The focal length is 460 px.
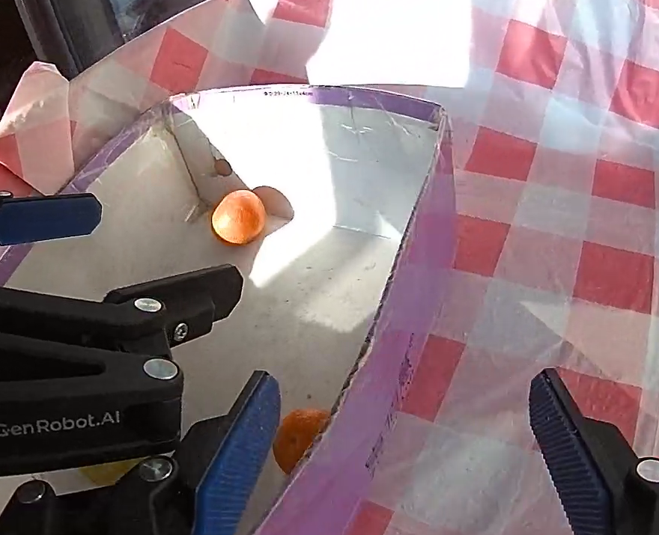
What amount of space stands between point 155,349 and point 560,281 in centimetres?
26.8

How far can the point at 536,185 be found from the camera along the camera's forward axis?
1.157 ft

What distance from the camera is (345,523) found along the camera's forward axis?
192 mm

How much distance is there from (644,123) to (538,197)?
0.141m

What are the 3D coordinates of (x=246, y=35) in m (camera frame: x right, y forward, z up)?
(-0.092, 0.421, 0.231)

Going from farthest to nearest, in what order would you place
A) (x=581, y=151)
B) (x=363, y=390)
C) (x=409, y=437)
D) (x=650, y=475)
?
(x=581, y=151), (x=409, y=437), (x=363, y=390), (x=650, y=475)

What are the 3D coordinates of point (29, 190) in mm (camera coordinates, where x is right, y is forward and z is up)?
(-221, 281, 54)

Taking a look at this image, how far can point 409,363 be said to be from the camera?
22.5 cm

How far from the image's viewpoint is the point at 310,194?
1.184 ft

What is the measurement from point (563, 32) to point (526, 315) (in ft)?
0.826

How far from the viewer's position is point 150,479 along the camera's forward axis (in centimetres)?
7.5

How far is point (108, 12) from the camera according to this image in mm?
2052

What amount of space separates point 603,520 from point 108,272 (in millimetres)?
366

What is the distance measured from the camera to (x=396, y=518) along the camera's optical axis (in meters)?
0.213

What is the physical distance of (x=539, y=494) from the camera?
0.200m

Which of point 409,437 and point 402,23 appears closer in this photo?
point 409,437

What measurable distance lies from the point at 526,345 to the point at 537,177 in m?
0.168

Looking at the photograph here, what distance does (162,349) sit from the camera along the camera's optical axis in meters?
0.103

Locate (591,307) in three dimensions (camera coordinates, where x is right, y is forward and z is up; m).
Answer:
(0.168, 0.264, -0.026)

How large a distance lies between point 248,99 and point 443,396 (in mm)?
245

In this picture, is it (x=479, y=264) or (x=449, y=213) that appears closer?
(x=449, y=213)

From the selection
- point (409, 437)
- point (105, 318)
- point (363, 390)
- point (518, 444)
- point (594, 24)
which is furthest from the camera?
point (594, 24)

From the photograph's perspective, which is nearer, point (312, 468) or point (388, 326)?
point (312, 468)
